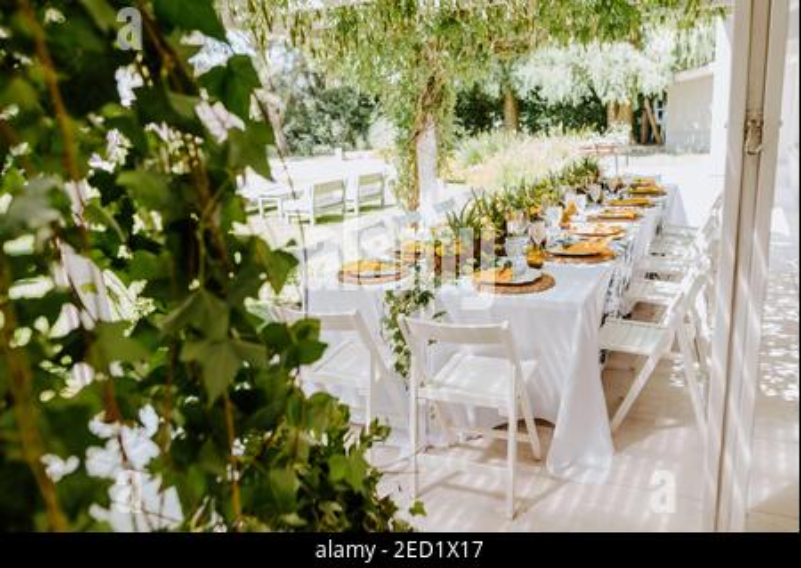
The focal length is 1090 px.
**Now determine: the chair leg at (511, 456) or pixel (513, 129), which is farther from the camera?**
Looks like pixel (513, 129).

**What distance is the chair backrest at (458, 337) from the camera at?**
Roughly 13.3ft from the viewpoint.

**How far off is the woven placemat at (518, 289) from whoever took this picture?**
The camera is 14.6ft from the woven placemat at (518, 289).

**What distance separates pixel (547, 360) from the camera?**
Close to 14.8ft.

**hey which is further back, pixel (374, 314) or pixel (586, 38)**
Pixel (586, 38) is further.

